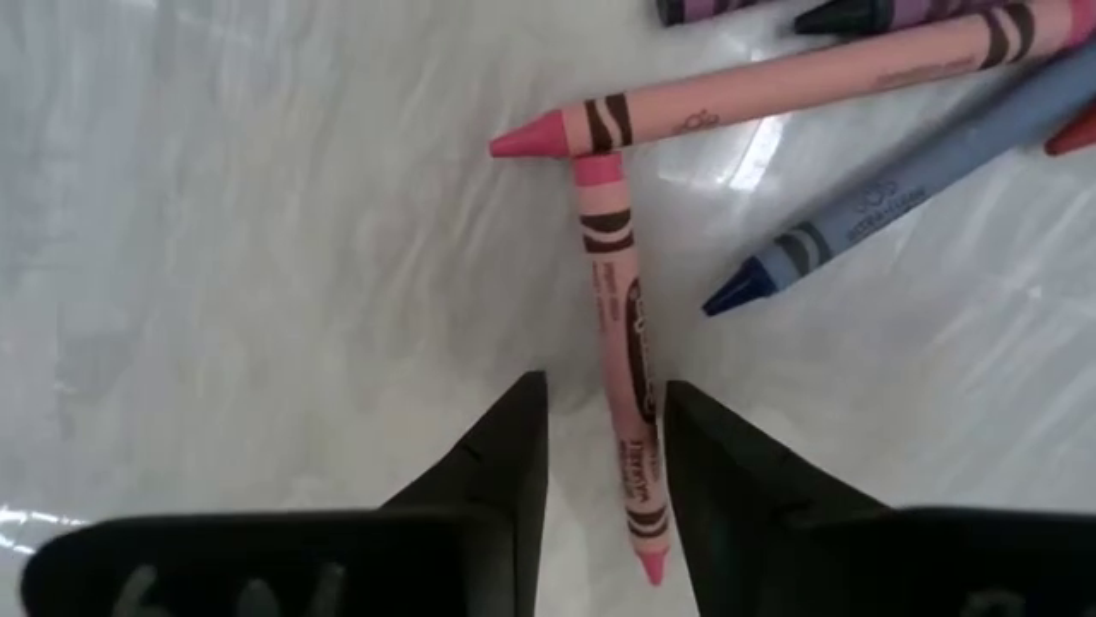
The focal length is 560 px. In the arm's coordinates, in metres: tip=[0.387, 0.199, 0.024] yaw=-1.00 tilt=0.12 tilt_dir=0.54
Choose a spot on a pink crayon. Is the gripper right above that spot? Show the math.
Pink crayon: pixel (620, 371)
Spot straight below the gripper: (605, 405)
Gap right in the image ≈ 0.002 m
Gap up in the image ≈ 0.011 m
Image right, in the arm's axes = (cos(yaw), sin(yaw)) = (cos(-1.00), sin(-1.00)) = (0.540, -0.841)
Image up, in the arm's axes = (-sin(yaw), cos(yaw)) = (0.841, 0.540)
Move = gap right × image right + gap up × image up = 0.002 × (0.540, -0.841) + 0.011 × (0.841, 0.540) = (0.010, 0.004) m
Target = tip + move = (0.387, 0.199) + (0.010, 0.004) = (0.397, 0.203) m
Distance to move = √(0.010² + 0.004²) = 0.011 m
Lined up (within 0.02 m)? 0.011 < 0.02, so yes
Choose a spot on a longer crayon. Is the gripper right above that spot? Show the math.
Longer crayon: pixel (752, 95)
Spot straight below the gripper: (605, 405)
Gap right in the image ≈ 0.021 m
Gap up in the image ≈ 0.057 m
Image right, in the arm's axes = (cos(yaw), sin(yaw)) = (cos(-1.00), sin(-1.00)) = (0.540, -0.841)
Image up, in the arm's axes = (-sin(yaw), cos(yaw)) = (0.841, 0.540)
Move = gap right × image right + gap up × image up = 0.021 × (0.540, -0.841) + 0.057 × (0.841, 0.540) = (0.059, 0.013) m
Target = tip + move = (0.387, 0.199) + (0.059, 0.013) = (0.446, 0.212) m
Distance to move = √(0.059² + 0.013²) = 0.060 m
Lined up (within 0.02 m)? 0.060 ≥ 0.02, so no
